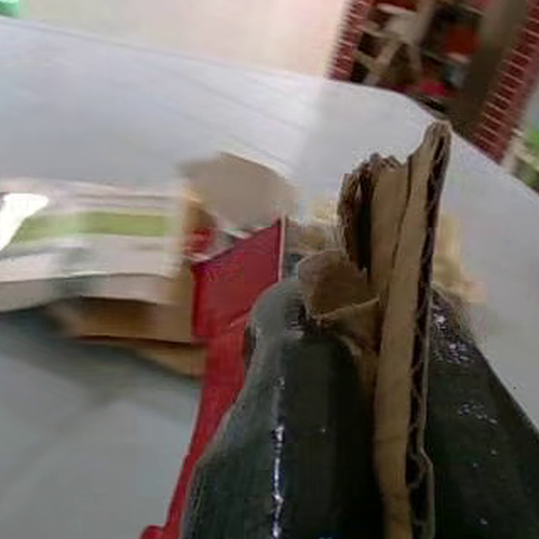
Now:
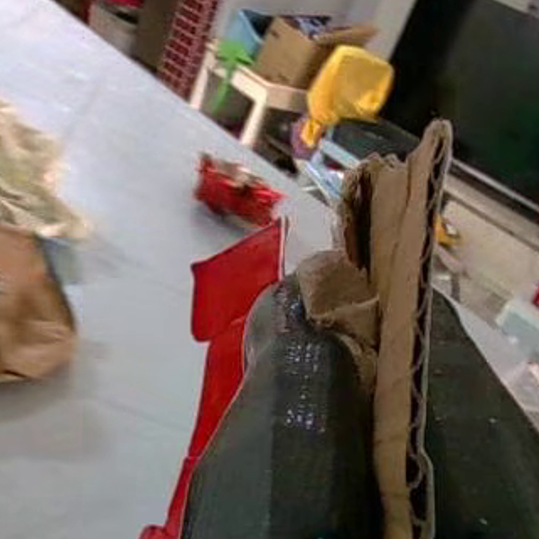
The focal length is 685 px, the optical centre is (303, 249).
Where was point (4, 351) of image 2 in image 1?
hidden
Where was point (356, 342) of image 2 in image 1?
on the gripper
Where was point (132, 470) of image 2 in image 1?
out of view
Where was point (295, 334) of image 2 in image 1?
on the gripper
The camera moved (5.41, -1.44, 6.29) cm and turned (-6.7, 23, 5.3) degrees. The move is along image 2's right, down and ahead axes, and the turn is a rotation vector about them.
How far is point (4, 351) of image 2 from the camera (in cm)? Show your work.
In image 1: hidden, so can't triangulate
Estimated depth ≈ 27.8 cm
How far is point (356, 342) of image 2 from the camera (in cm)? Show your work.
In image 1: it moves with the camera, so can't triangulate
Estimated depth ≈ 7.7 cm
